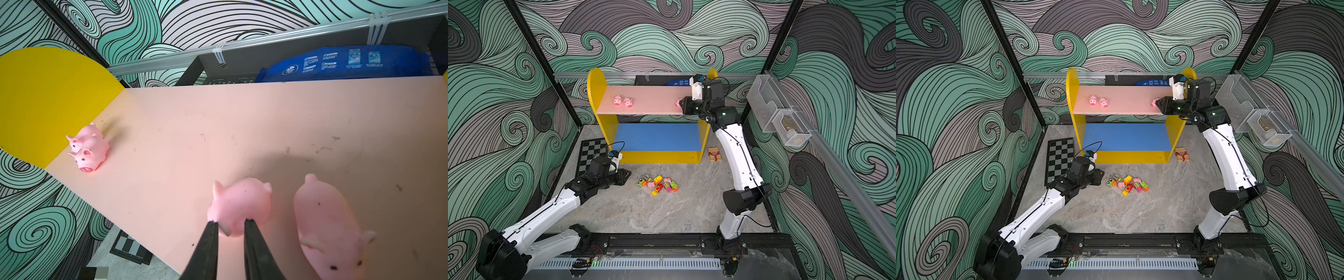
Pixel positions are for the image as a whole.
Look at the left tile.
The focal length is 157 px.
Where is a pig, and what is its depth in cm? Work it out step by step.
Pixel: (242, 201)
Endpoints: (210, 204), (270, 210)
Size in the image = √((270 - 210)² + (210 - 204)²) = 60 px
Actual size ≈ 3.8 cm
Depth = focal length · actual size / size in the image = 157 · 3.8 / 60 = 9.9 cm
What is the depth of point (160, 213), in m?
0.139
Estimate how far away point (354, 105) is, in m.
0.136
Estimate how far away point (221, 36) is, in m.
0.358
